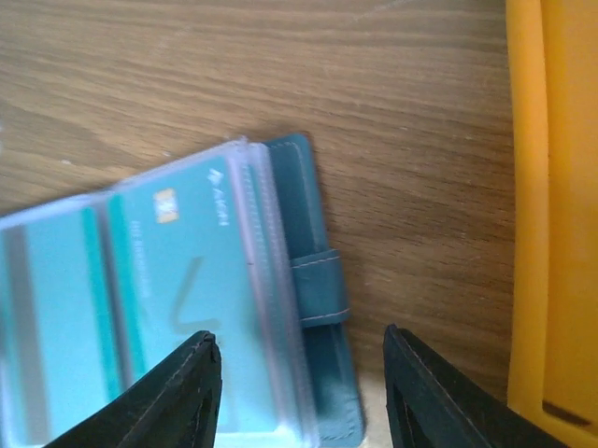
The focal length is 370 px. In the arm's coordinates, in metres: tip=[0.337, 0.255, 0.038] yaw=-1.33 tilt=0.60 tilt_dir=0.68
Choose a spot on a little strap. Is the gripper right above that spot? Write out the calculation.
Little strap: at (318, 290)
Where the gripper would land: (321, 333)
Gap right in the image ≈ 0.000 m
Gap up in the image ≈ 0.013 m
Image right, in the arm's axes = (cos(yaw), sin(yaw)) = (cos(-1.33), sin(-1.33)) = (0.238, -0.971)
Image up, in the arm's axes = (-sin(yaw), cos(yaw)) = (0.971, 0.238)
Move = gap right × image right + gap up × image up = 0.000 × (0.238, -0.971) + 0.013 × (0.971, 0.238) = (0.013, 0.003) m
Goal = tip + move = (0.337, 0.255) + (0.013, 0.003) = (0.350, 0.258) m
Length of the move = √(0.013² + 0.003²) = 0.013 m
Lined up (within 0.02 m)? 0.013 < 0.02, so yes
